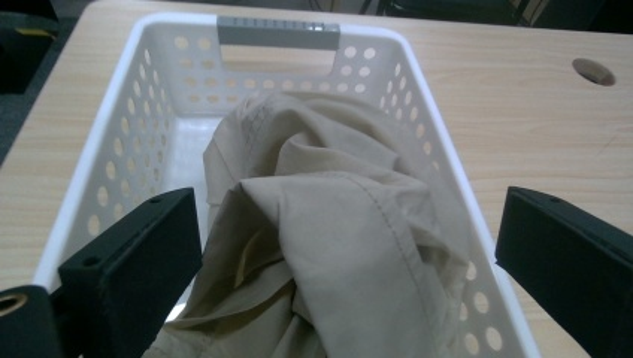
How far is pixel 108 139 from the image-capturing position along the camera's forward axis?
0.149 metres

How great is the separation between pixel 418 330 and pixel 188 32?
0.685 feet

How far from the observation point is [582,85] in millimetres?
356

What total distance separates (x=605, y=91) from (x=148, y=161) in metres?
0.457

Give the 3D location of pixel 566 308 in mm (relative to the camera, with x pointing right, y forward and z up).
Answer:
(55, 71, -28)

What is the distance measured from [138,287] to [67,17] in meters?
1.700

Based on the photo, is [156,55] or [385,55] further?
[385,55]

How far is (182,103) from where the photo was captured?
0.243m

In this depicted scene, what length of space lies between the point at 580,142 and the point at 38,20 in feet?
5.644

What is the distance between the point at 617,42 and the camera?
42.4 centimetres

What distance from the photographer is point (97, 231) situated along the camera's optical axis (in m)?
0.136

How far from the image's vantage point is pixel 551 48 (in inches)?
15.46

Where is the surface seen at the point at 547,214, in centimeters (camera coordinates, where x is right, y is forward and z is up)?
(5.3, 7.4, -0.8)

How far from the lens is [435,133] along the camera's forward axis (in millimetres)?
176

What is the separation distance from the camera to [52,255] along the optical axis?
113mm

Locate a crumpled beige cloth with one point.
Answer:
[336,224]

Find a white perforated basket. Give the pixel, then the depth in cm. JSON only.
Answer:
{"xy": [417, 82], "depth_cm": 19.7}

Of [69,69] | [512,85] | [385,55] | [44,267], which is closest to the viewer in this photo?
[44,267]

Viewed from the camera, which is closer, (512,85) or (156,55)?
(156,55)
